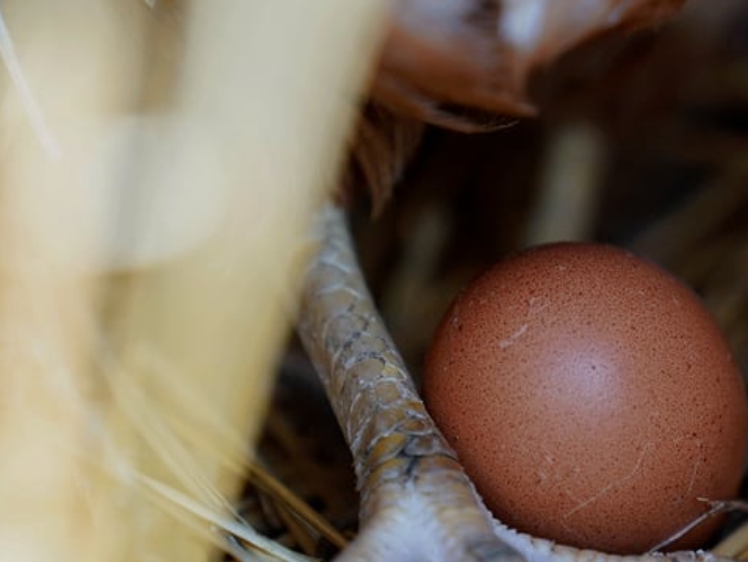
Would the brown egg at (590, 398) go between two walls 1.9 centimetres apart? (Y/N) N
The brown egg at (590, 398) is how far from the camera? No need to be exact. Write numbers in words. twenty-four centimetres
